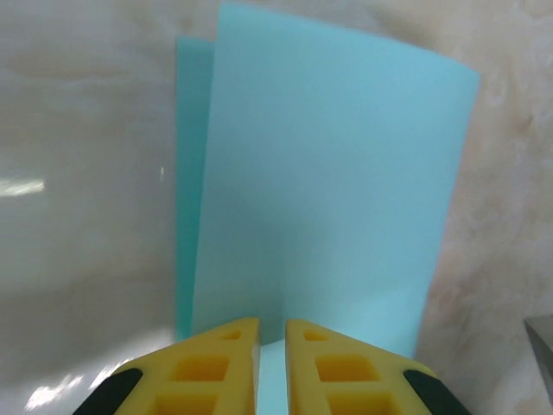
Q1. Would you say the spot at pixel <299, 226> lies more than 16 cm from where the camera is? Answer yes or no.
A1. No

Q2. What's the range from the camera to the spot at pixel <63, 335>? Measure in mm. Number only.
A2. 89

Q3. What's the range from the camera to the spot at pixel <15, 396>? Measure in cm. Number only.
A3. 8.6

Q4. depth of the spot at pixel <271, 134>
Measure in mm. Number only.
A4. 86

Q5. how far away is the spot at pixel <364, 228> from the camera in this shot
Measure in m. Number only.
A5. 0.100

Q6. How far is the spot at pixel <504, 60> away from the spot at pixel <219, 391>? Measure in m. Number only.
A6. 0.170

